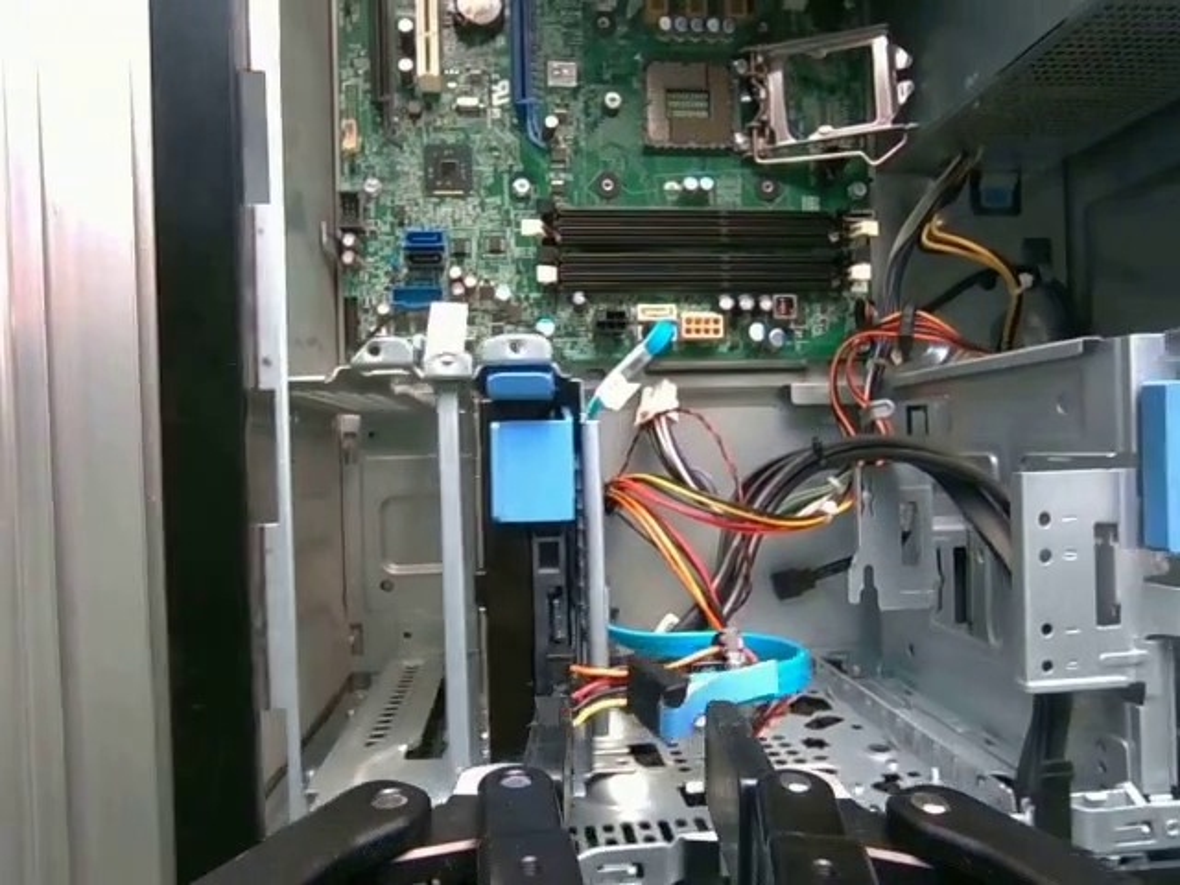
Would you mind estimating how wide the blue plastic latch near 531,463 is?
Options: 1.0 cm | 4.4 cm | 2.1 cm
2.1 cm
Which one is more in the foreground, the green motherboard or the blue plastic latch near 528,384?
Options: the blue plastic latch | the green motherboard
the blue plastic latch
